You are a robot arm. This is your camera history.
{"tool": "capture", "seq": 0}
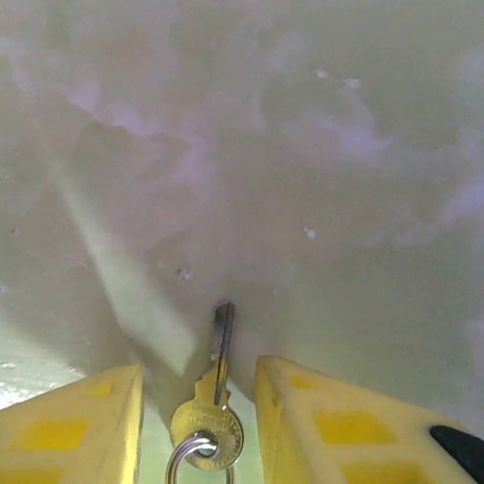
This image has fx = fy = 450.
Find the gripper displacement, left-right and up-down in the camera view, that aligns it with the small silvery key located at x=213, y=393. Right by 3 millimeters / down by 2 millimeters.
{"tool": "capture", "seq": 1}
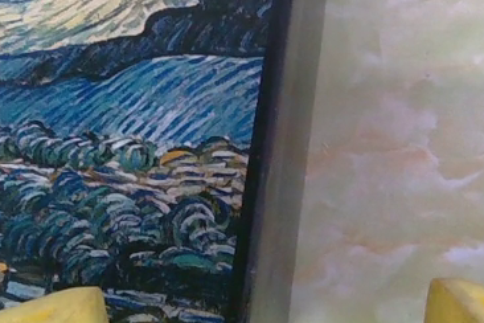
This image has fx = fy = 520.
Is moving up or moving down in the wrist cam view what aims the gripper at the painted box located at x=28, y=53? Up.
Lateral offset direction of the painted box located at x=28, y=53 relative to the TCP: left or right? Left.
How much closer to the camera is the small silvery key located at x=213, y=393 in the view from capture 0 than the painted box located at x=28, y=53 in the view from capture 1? 26 millimeters.
